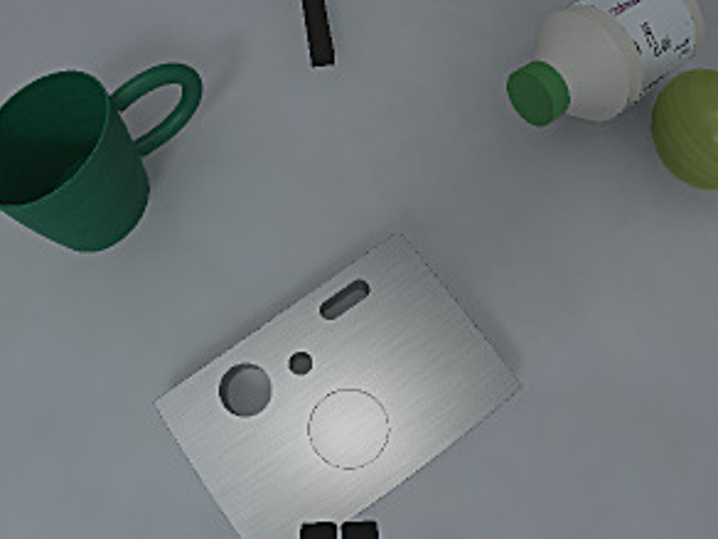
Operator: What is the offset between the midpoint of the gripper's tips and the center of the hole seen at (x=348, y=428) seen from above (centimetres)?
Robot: 3.5
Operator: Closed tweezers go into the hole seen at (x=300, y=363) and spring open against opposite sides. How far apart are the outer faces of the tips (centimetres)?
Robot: 1.0
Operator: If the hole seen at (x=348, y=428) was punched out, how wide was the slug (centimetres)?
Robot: 3.2
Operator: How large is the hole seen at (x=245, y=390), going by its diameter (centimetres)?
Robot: 2.2
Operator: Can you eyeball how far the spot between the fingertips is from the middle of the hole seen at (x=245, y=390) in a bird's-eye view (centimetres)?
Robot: 6.3
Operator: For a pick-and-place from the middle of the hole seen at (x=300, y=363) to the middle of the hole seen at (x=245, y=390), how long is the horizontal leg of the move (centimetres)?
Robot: 2.5
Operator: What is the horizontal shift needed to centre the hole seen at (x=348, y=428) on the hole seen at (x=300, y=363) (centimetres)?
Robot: 3.2
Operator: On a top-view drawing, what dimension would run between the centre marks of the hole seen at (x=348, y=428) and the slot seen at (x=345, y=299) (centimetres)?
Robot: 5.3
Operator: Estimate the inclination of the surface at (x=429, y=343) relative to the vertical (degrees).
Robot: 90
